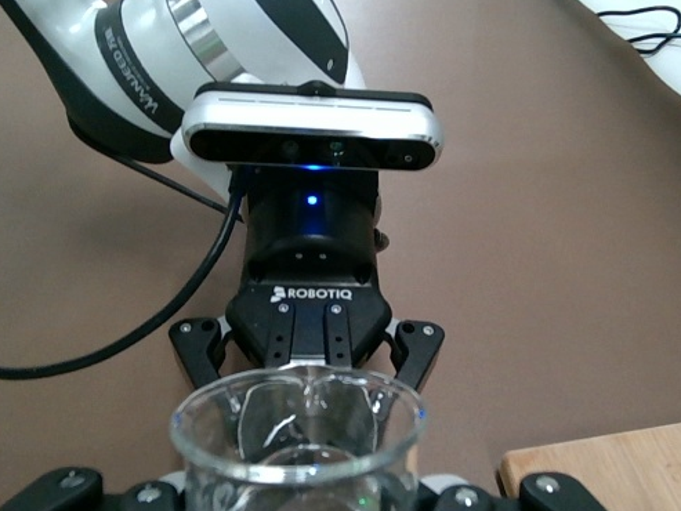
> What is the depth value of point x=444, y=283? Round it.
roughly 16 inches
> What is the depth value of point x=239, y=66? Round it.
roughly 11 inches
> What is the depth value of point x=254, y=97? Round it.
roughly 9 inches
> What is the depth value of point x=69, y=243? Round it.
roughly 17 inches
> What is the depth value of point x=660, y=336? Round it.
roughly 14 inches
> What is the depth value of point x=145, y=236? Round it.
roughly 17 inches
